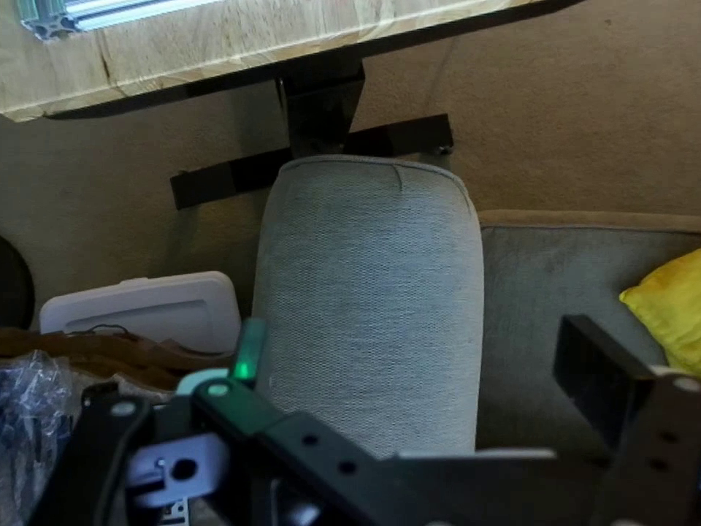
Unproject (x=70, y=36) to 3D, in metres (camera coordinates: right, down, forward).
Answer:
(-0.242, -0.195, 0.449)

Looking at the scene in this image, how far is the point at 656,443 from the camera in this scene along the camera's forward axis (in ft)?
0.304

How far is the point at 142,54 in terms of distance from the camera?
456 mm

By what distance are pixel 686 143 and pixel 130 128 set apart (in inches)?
51.25

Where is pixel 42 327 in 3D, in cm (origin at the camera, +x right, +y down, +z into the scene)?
(-63.8, 13.4, 107.2)

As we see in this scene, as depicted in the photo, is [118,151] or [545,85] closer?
[118,151]

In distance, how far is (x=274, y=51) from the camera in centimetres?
47.1

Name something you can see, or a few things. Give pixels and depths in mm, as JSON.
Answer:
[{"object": "white lid", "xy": [165, 310], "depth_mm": 1074}]

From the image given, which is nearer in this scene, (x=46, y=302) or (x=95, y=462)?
(x=95, y=462)

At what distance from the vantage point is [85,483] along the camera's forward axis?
8.4 centimetres

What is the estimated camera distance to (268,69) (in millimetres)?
513

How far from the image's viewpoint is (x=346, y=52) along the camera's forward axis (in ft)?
1.775

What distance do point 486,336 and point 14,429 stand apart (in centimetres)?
66.5

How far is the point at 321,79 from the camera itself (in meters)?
0.634

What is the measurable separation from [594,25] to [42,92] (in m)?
1.273

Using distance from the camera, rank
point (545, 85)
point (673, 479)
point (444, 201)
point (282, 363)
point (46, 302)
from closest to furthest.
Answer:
point (673, 479) < point (282, 363) < point (444, 201) < point (46, 302) < point (545, 85)

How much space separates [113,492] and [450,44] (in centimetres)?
134.8

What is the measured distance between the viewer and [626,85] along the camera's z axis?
1.312 m
